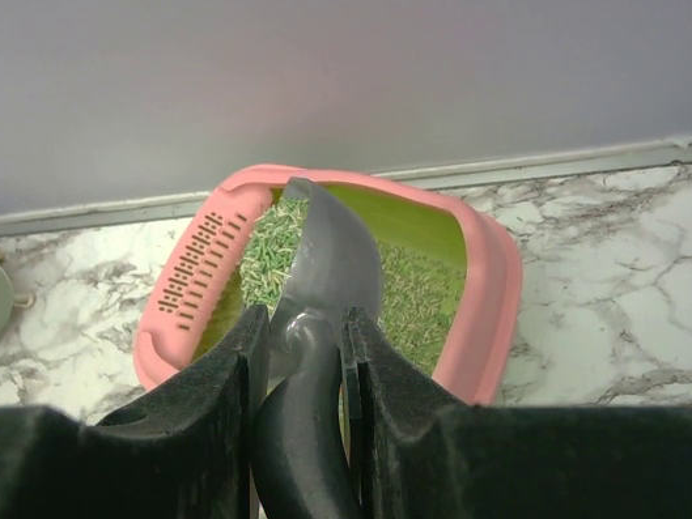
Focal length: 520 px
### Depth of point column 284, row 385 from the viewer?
12.3 centimeters

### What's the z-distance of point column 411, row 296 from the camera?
55.2 centimeters

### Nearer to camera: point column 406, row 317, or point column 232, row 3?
Point column 232, row 3

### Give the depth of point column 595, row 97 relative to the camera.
50.5 centimeters

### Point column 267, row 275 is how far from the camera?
17.9 centimeters

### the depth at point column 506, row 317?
42.8 centimeters

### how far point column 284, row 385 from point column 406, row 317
42.7 centimeters

